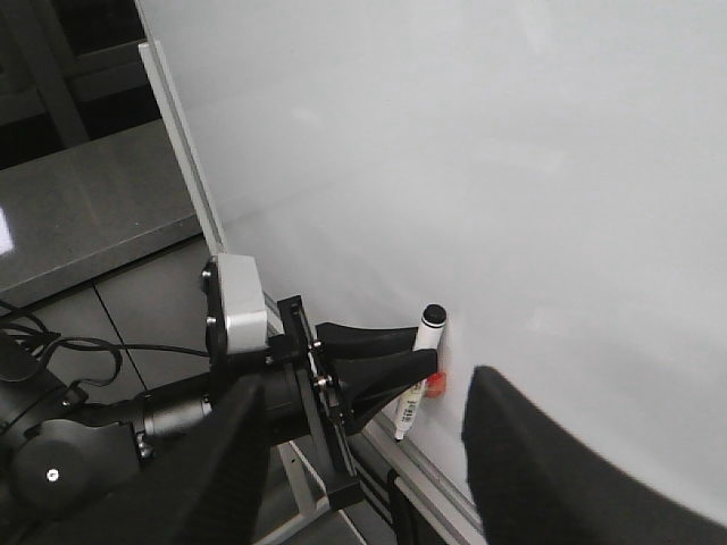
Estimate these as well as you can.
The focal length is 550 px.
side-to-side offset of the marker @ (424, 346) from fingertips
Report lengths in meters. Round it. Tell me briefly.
My estimate is 0.04 m right.
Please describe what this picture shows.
A black robot gripper is in front of a large, plain white board with a pale frame, and a grey ledge is visible at the upper left.
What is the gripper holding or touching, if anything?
A white marker-like object
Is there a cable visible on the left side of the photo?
Yes, a black one
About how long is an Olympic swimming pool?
50 metres
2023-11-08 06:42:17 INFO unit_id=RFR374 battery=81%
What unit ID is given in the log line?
RFR374
